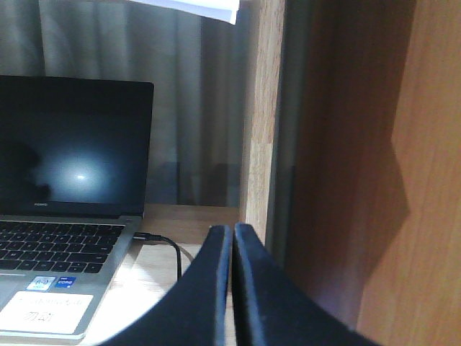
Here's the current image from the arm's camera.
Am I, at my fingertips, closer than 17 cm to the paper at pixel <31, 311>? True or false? false
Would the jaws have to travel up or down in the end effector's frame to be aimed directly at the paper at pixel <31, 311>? down
